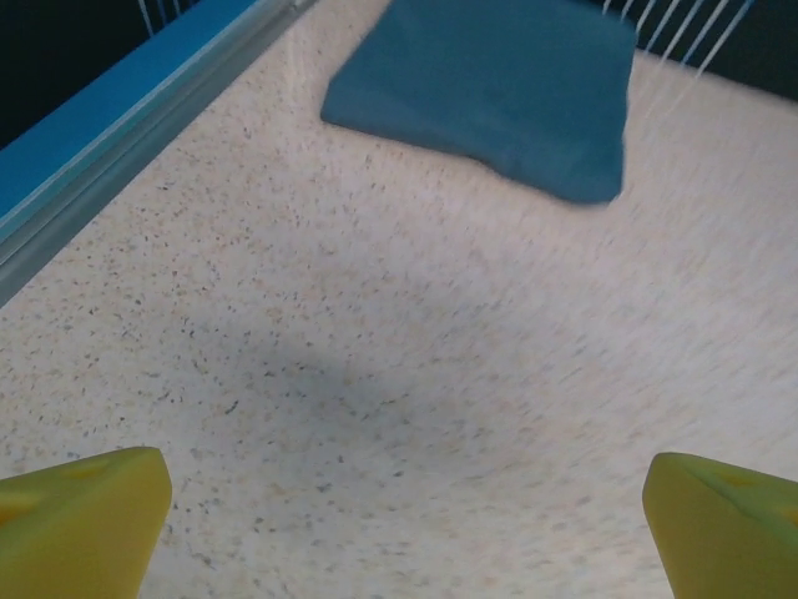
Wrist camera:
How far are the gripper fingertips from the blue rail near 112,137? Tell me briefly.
Straight-line range from the fingertips to the blue rail near 112,137: 13.3 in.
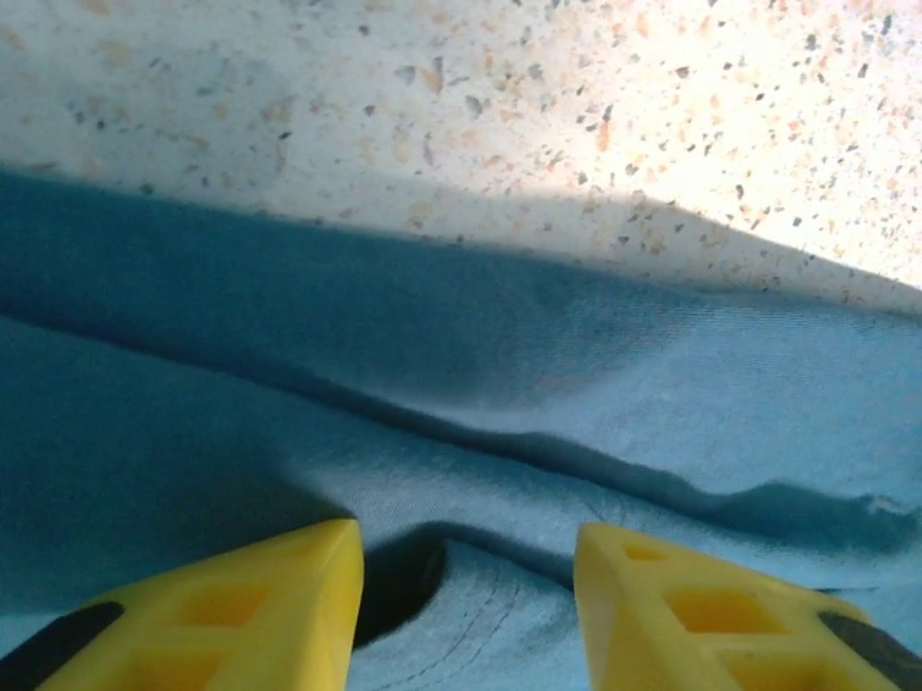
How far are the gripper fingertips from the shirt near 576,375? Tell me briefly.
Straight-line range from the fingertips to the shirt near 576,375: 1.7 in.
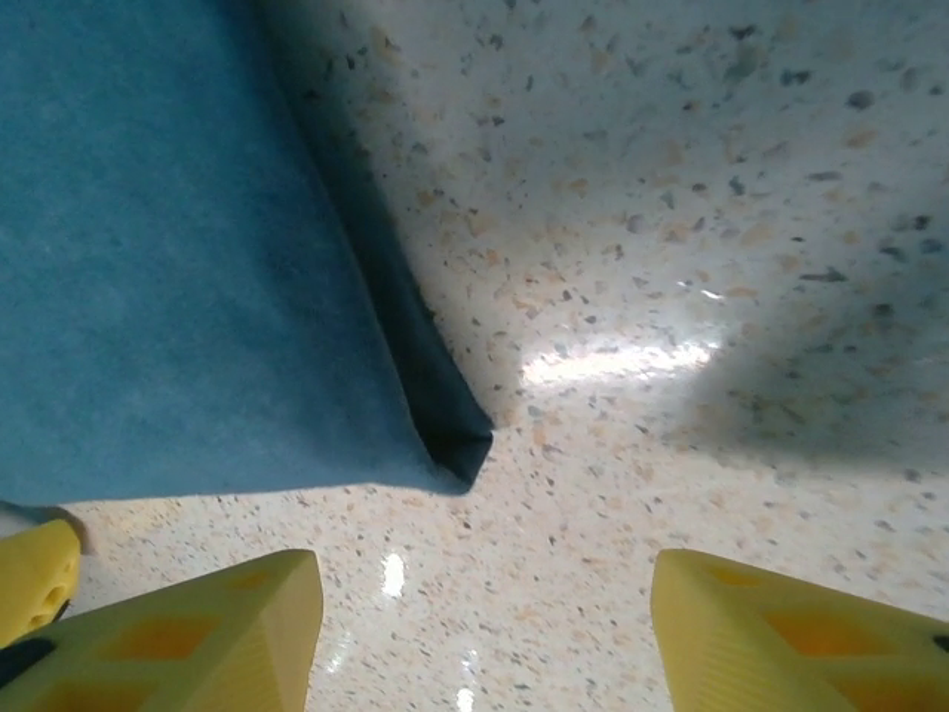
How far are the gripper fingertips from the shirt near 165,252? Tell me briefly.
Straight-line range from the fingertips to the shirt near 165,252: 3.2 in.
